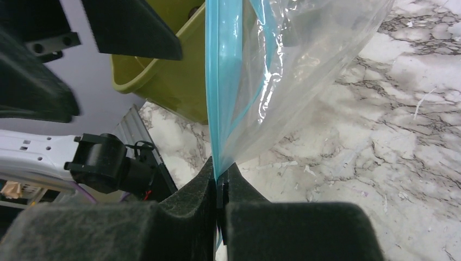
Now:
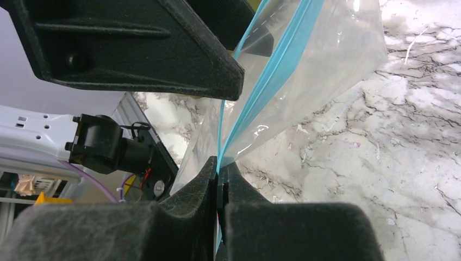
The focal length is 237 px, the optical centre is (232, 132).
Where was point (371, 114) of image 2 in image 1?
[380, 165]
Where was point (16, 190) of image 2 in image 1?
[2, 191]
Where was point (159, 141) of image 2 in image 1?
[161, 162]
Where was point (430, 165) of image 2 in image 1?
[438, 225]
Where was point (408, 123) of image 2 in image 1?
[416, 178]
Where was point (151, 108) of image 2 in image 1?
[156, 128]
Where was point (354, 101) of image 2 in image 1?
[363, 150]
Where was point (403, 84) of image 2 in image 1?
[412, 139]
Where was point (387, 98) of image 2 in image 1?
[396, 151]
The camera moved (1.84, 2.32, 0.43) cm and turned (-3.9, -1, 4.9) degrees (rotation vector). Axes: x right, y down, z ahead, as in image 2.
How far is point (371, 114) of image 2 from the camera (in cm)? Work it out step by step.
Match in image 1: (380, 165)
Lens distortion: small
Corrected for the turn = (380, 165) rotated by (3.9, 1, -4.9) degrees = (387, 136)
Shift in y = 136 - 114 = 22 px
Pixels from centre = 136 - 132 = 4 px
Depth = (focal length * move down - pixels from centre * move ahead) / shift = (237 * 2.32 - 4 * 0.43) / 22 = (549.84 - 1.72) / 22 = 548.12 / 22 = 24.9 cm
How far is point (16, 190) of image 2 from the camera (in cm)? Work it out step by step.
Match in image 1: (2, 191)
Lens distortion: small
Corrected for the turn = (2, 191) rotated by (3.9, 1, -4.9) degrees = (19, 192)
Shift in x = 19 - 16 = 3 px, too small to triangulate
Depth ≈ 190.8 cm
